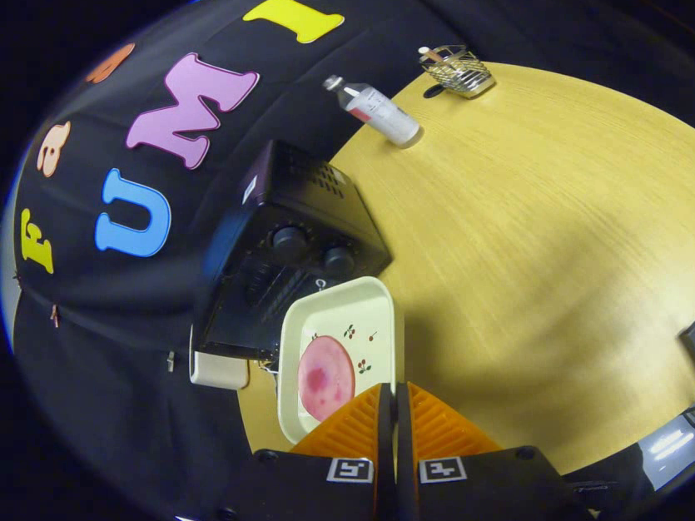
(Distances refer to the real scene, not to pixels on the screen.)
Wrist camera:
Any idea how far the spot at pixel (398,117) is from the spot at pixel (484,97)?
Somewhere around 0.157 m.
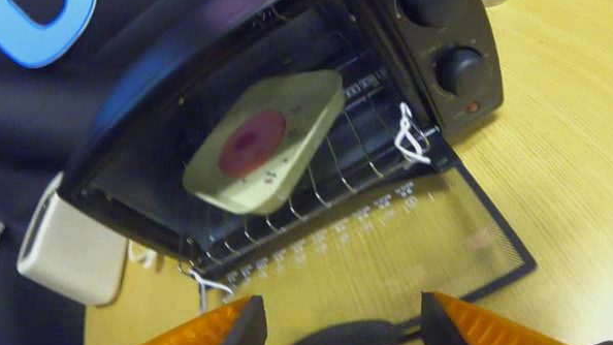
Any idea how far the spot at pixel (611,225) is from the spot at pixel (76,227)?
Somewhere around 0.617 m.
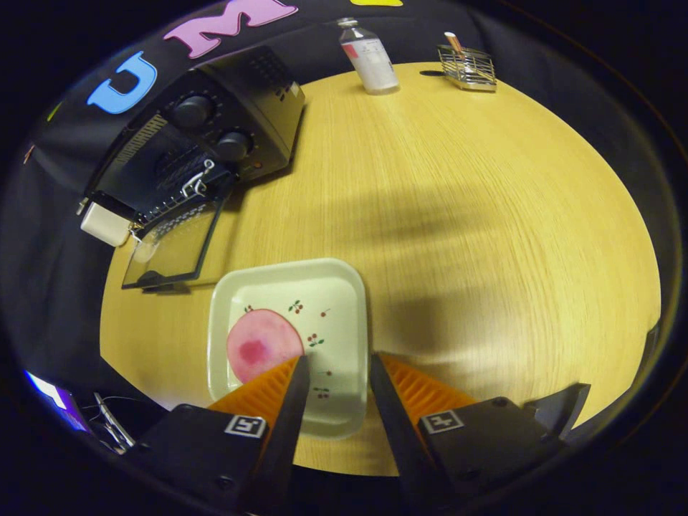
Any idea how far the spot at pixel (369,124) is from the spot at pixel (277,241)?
Somewhere around 0.216 m.
